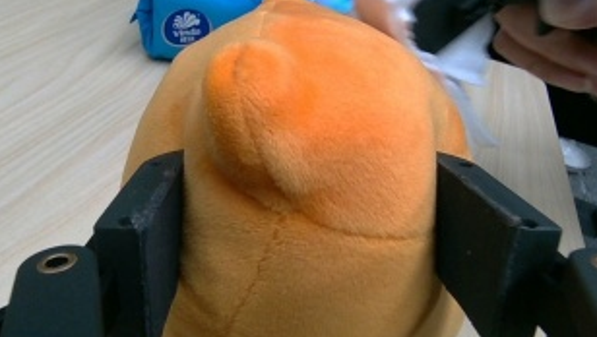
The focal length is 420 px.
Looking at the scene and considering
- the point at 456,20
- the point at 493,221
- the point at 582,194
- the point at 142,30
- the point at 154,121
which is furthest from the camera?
the point at 582,194

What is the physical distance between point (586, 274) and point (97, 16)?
0.398 meters

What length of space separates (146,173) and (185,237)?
15 mm

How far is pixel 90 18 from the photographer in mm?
354

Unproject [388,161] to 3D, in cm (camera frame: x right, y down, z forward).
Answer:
(1.7, -0.1, 8.0)

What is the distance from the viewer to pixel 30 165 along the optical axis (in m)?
0.218

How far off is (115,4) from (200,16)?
0.467 feet

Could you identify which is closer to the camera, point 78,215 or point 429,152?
point 429,152

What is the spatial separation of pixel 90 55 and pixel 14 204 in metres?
0.154

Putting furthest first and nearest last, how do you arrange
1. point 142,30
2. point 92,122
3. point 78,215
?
1. point 142,30
2. point 92,122
3. point 78,215

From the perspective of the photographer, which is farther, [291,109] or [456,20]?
[456,20]

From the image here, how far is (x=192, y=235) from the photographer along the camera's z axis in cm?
8.3

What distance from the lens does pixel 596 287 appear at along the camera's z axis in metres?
0.062

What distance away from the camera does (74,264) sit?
6.2 centimetres

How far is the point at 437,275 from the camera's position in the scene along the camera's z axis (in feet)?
0.300

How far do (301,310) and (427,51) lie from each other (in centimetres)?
9.7

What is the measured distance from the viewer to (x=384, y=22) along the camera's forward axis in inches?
4.93

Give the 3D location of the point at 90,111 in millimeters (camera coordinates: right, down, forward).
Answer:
(-135, -37, 261)

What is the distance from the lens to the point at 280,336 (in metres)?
0.080

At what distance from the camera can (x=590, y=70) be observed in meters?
0.206

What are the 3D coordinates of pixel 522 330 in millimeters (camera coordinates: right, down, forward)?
(38, 28, 75)

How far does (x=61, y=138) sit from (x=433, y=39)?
0.211m

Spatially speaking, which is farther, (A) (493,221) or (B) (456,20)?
(B) (456,20)
